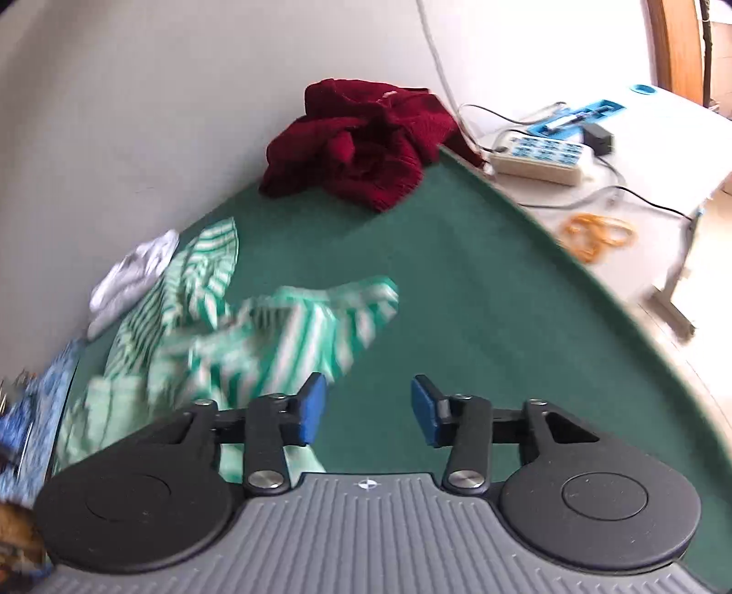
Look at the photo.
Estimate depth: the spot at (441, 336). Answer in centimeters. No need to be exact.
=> Approximately 23 centimeters.
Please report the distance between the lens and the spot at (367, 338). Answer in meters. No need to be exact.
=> Approximately 0.26 meters.
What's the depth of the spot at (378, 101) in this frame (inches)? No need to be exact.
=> Approximately 16 inches.
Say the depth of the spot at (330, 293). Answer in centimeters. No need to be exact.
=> Approximately 30 centimeters.
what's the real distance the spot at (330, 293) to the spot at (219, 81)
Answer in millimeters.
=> Approximately 389 millimeters.
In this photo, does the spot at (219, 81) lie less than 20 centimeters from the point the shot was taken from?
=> No.
